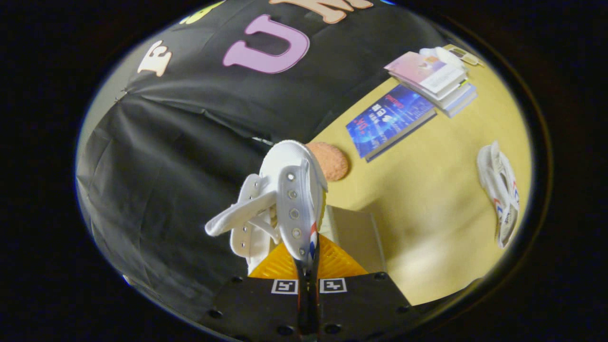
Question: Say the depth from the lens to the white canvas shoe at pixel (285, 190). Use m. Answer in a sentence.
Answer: The z-distance from the camera to the white canvas shoe at pixel (285, 190) is 0.122 m.

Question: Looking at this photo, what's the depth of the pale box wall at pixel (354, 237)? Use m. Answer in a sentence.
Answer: Seen from the camera, the pale box wall at pixel (354, 237) lies at a depth of 0.250 m.

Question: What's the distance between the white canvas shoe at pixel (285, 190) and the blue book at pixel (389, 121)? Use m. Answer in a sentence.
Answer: As the crow flies, the white canvas shoe at pixel (285, 190) to the blue book at pixel (389, 121) is 0.379 m.

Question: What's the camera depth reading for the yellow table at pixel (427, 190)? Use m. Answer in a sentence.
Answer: The yellow table at pixel (427, 190) is at a depth of 0.260 m.

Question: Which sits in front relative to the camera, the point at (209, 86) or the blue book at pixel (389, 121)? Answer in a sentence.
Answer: Weighing the point at (209, 86) against the blue book at pixel (389, 121) for camera distance, the nearer is the blue book at pixel (389, 121).

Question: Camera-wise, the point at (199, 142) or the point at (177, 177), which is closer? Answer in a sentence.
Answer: Of the two, the point at (199, 142) and the point at (177, 177), the one nearest the camera is the point at (177, 177).

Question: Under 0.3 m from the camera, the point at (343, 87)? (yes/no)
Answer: no

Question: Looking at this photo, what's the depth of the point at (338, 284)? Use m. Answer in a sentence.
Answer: The distance between the lens and the point at (338, 284) is 0.061 m.

